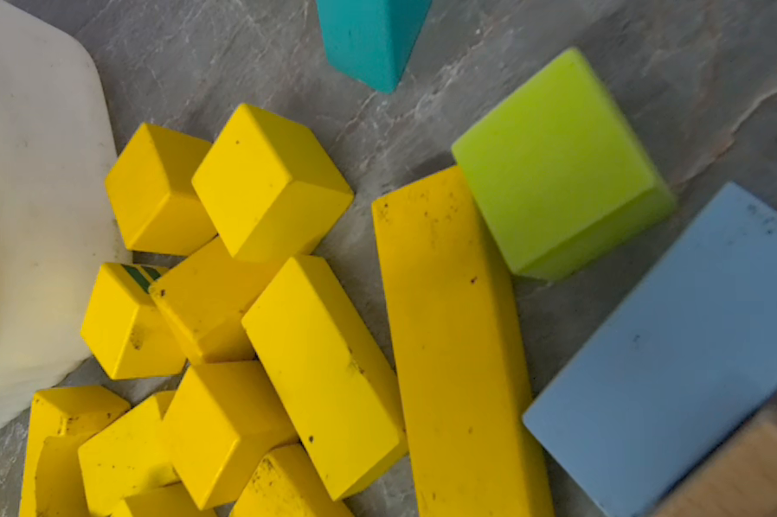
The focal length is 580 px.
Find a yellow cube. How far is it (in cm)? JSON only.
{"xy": [271, 186], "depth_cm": 15.8}
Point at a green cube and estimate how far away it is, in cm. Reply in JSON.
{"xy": [565, 179], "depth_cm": 11.0}
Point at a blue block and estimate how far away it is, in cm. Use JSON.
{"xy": [749, 294], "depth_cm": 10.4}
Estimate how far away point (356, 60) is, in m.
0.172
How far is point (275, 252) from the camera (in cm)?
17.6
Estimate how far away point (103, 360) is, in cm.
20.8
